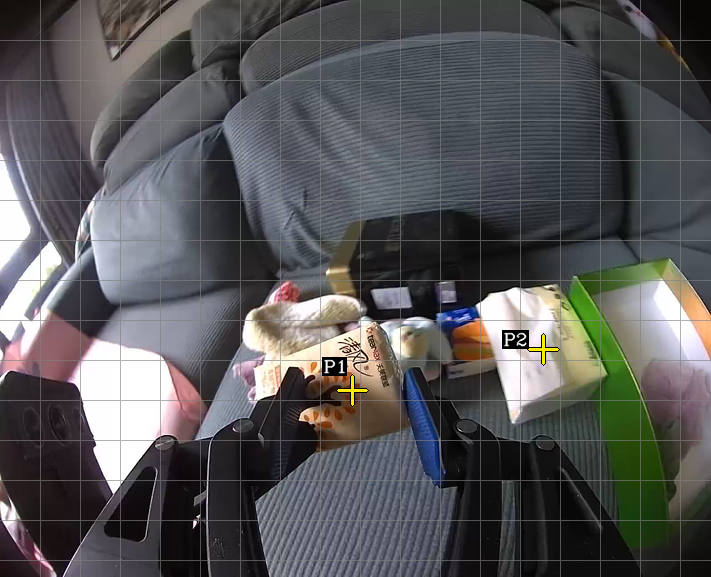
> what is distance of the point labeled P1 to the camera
approx. 0.108 m
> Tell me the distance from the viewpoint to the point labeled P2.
approx. 0.188 m
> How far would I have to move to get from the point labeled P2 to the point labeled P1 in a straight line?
approx. 0.179 m
